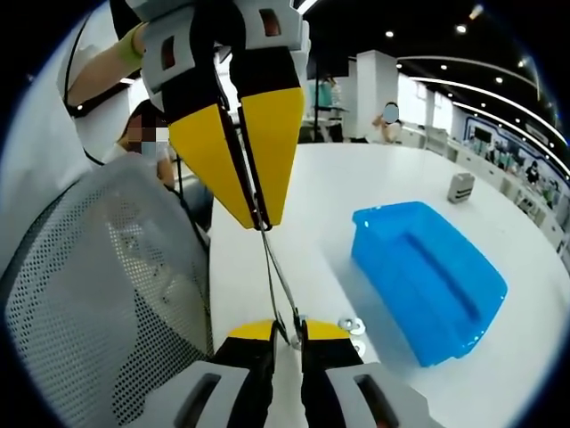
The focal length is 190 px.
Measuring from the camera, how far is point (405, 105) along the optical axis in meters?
3.585

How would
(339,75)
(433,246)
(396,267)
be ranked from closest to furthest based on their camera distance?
(396,267) → (433,246) → (339,75)

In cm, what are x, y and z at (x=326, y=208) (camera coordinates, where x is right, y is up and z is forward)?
(6.1, 3.2, 29.1)

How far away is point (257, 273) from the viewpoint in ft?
0.629

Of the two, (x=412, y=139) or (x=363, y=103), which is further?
(x=363, y=103)

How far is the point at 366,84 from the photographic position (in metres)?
2.847

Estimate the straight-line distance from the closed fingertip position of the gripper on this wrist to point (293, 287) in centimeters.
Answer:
5.1

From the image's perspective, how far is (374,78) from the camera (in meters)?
2.542

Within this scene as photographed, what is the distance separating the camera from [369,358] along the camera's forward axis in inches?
4.43

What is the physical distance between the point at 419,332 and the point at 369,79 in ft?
14.433

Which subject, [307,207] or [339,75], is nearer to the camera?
[307,207]

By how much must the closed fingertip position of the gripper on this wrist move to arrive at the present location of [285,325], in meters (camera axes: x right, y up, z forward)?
(-0.006, -0.019, 0.018)

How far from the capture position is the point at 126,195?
5.15 inches

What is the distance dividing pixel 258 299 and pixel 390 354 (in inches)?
5.09

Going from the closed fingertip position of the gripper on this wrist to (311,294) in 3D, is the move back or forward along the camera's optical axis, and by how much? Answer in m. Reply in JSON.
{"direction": "forward", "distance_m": 0.043}

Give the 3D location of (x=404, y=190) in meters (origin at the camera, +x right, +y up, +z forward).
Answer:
(0.259, 0.084, 0.351)

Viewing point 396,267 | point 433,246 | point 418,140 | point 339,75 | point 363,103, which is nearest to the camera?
point 396,267

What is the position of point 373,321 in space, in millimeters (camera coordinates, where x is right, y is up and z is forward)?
(76, -82, 140)

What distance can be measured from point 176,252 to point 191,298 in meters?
0.051

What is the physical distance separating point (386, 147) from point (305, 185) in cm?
62.2

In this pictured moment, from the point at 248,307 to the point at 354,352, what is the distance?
0.117 meters

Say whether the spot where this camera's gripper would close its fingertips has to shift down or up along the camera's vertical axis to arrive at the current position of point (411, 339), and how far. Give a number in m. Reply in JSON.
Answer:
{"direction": "down", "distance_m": 0.030}

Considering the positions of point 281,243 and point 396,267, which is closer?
point 396,267

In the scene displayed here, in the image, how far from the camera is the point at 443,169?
1.737 feet

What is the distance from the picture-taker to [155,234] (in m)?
0.153

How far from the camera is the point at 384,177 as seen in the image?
0.403m

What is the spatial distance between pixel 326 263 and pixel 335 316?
6.5cm
